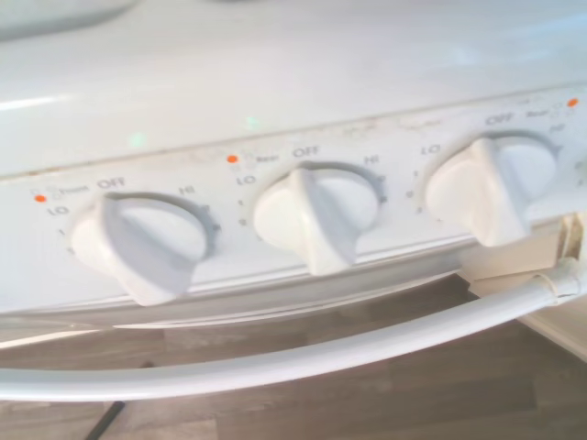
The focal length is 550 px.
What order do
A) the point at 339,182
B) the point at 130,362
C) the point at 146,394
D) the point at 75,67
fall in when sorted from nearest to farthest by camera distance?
the point at 75,67
the point at 339,182
the point at 146,394
the point at 130,362

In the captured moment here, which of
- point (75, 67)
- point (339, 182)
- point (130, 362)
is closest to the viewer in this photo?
point (75, 67)

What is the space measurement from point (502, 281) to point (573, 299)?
22.43 inches

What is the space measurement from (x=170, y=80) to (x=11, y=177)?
0.222 feet

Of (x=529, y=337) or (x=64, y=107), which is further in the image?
(x=529, y=337)

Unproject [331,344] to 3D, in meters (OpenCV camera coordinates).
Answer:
(0.017, 0.067, 0.305)

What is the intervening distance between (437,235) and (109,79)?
15.8 centimetres

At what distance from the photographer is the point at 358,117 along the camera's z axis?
0.607 ft

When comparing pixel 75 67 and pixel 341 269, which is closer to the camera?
pixel 75 67

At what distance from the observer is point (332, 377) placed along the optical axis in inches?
41.88

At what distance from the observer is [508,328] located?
1.08 meters

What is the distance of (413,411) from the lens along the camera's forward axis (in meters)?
1.05

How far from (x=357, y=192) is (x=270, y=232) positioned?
3.8 centimetres

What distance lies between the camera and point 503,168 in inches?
7.76

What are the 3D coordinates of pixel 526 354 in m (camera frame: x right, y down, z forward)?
(0.435, 0.253, 1.069)

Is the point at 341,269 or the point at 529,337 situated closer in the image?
the point at 341,269

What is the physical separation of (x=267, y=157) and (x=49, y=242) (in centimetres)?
9.5

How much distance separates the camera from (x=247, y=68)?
16.6cm

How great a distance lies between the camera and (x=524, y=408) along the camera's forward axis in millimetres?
1052

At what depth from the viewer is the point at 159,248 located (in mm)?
210

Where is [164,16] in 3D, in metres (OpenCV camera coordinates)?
(-0.041, -0.062, 0.166)

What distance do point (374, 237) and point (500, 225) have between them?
58 millimetres

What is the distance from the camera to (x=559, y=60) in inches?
7.09
